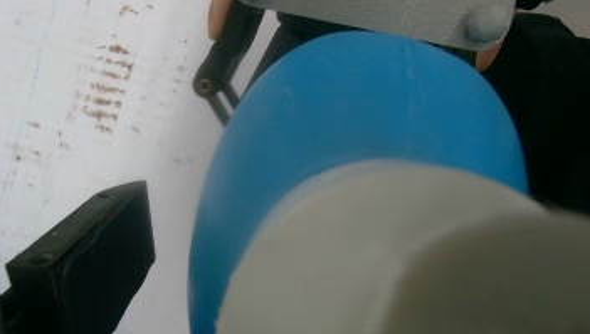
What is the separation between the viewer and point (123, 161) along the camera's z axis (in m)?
0.298

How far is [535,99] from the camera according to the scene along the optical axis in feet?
1.200

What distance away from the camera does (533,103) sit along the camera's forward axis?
36.6cm

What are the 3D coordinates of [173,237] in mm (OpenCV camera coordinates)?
(-102, 60, 302)

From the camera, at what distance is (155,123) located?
29.9 centimetres

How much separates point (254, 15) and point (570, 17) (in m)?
1.166

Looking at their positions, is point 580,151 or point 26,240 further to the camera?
point 580,151

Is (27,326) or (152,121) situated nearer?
(27,326)

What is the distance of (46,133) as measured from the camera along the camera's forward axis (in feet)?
0.969

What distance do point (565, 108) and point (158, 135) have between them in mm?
376

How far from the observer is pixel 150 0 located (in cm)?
29.6

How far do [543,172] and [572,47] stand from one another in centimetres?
12.7

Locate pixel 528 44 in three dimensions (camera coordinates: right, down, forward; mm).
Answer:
(230, -121, 374)

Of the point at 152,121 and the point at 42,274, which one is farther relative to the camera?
the point at 152,121

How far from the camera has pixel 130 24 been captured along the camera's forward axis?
29.6cm

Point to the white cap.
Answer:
[422,281]

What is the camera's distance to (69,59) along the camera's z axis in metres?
0.295

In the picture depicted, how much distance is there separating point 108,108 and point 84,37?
62mm
